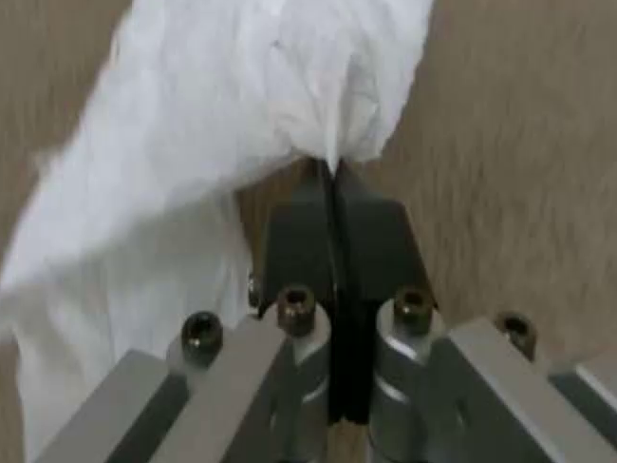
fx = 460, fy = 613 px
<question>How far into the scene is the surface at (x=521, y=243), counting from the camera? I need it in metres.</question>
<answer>0.167 metres</answer>
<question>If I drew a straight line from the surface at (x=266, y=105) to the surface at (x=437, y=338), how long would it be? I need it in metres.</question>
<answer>0.070 metres</answer>
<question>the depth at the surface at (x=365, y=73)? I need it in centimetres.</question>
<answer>12.9 centimetres</answer>
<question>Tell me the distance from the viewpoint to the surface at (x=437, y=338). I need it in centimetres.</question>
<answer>8.6 centimetres</answer>
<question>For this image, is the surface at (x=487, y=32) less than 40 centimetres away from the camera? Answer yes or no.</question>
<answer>yes</answer>
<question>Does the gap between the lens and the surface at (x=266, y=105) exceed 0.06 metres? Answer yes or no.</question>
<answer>yes</answer>
